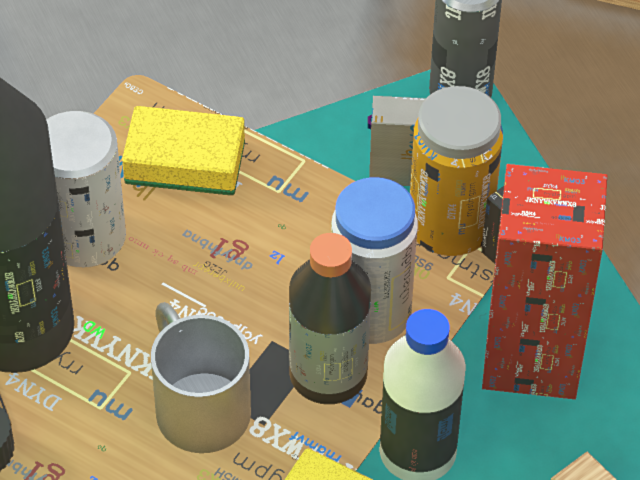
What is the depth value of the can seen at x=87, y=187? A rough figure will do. Depth: 1.7 m.
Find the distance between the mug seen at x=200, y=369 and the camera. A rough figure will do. Estimated at 1.8 m.
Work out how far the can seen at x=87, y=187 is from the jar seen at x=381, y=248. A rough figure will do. That's roughly 0.2 m.
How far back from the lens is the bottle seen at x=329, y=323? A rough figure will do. That's 1.7 m.
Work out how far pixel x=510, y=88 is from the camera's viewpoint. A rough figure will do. The depth is 3.1 m.
